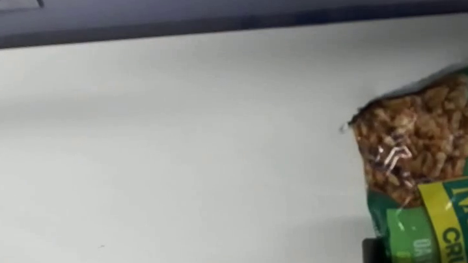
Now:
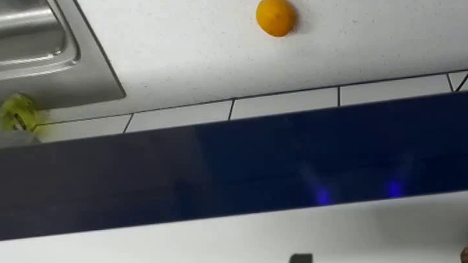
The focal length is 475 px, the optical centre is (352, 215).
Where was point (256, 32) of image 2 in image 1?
out of view
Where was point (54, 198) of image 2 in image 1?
out of view
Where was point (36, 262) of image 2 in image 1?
out of view
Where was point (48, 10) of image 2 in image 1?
out of view
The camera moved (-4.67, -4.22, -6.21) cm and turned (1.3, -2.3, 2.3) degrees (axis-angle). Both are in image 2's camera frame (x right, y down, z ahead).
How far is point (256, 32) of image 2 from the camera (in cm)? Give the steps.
Same point in image 1: out of view, so can't triangulate
Estimated depth ≈ 81.3 cm
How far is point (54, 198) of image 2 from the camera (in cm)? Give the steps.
Same point in image 1: out of view, so can't triangulate
Estimated depth ≈ 22.8 cm
